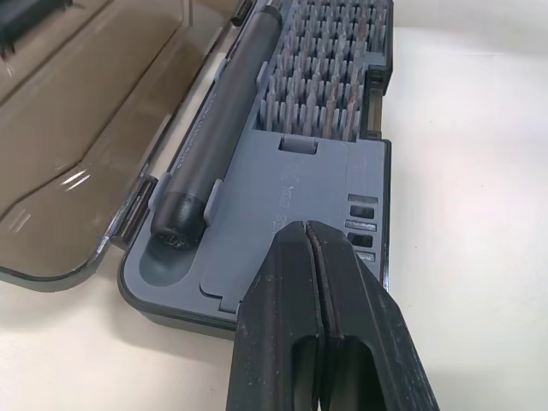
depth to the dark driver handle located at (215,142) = 11 cm
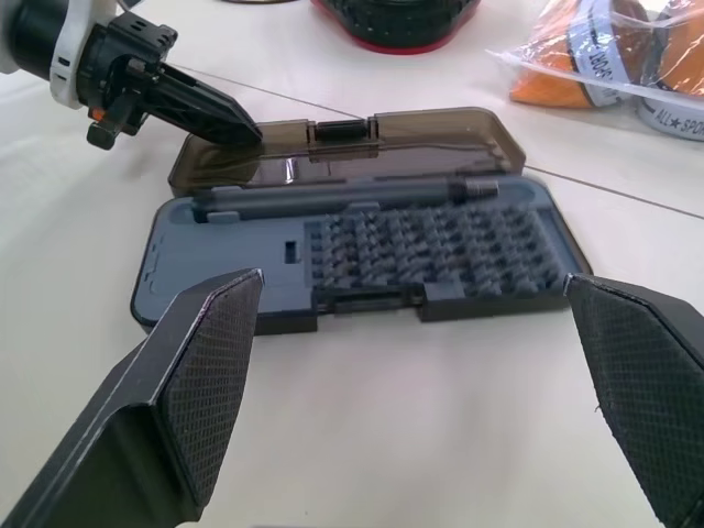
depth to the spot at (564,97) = 32 cm
